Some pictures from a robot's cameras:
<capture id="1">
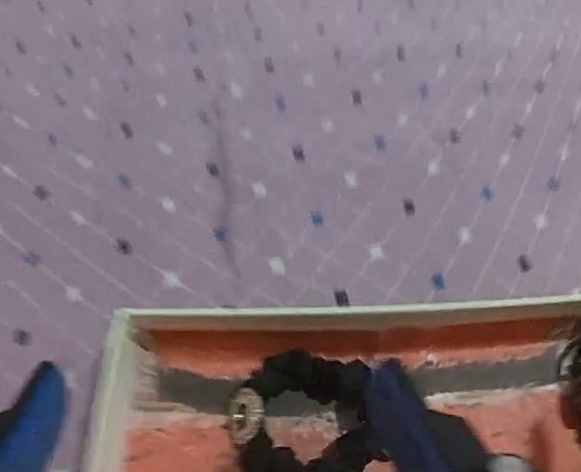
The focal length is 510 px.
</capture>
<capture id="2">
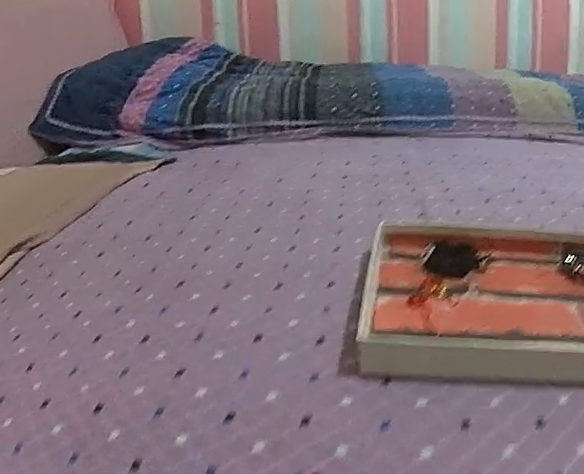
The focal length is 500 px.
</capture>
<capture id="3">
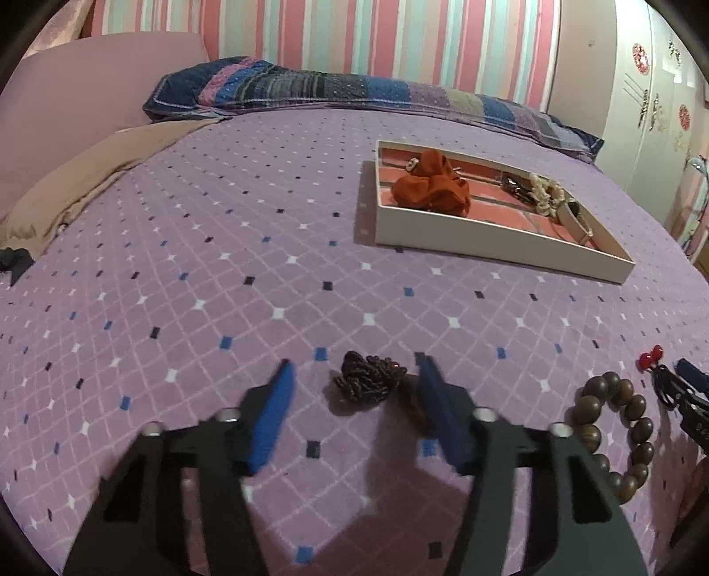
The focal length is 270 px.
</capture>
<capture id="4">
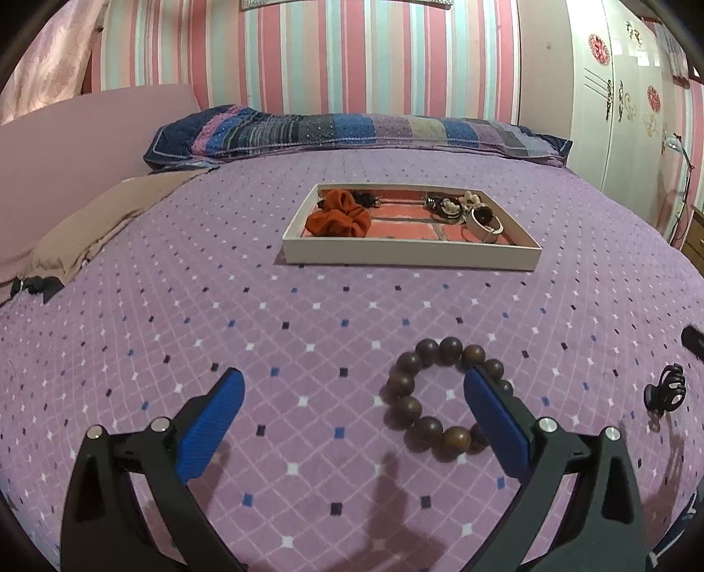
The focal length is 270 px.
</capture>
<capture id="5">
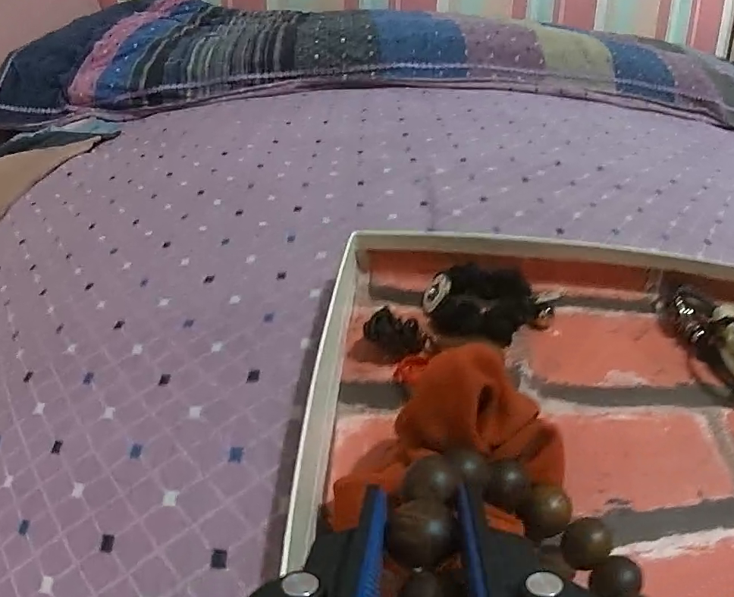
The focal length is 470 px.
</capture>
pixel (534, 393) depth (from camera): 223 mm
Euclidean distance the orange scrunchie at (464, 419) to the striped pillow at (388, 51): 857 mm
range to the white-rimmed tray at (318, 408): 187 mm
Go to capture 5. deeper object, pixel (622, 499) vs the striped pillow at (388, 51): the striped pillow at (388, 51)
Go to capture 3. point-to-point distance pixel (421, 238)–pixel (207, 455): 203 mm
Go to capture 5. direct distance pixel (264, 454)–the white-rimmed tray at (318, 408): 40 mm
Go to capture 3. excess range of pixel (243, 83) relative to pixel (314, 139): 340 mm
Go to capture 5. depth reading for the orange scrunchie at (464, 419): 150 mm
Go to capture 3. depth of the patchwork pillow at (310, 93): 825 mm
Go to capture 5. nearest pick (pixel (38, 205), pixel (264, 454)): pixel (264, 454)
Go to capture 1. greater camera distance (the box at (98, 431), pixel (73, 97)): pixel (73, 97)
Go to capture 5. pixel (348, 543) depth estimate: 86 mm
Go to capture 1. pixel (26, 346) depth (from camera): 228 mm
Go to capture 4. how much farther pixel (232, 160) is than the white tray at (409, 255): 717 mm
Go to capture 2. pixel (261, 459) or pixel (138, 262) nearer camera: pixel (261, 459)
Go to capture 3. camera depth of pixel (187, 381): 120 mm
